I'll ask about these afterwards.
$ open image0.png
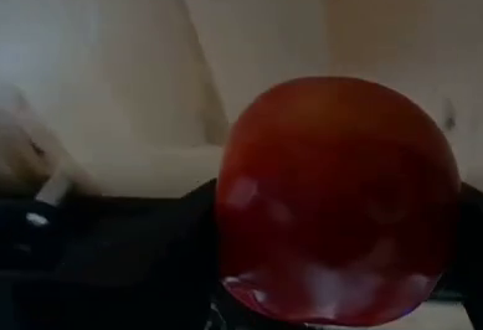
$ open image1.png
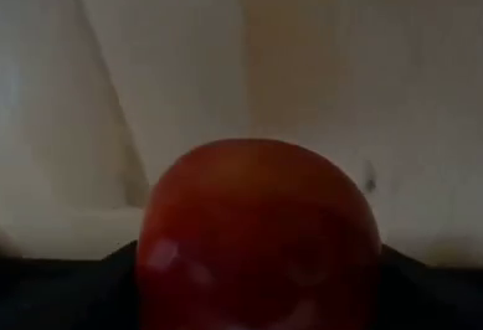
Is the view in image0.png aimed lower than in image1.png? yes
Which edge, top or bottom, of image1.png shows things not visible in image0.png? top
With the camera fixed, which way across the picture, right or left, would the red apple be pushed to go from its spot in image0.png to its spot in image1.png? left
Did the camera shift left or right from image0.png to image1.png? right
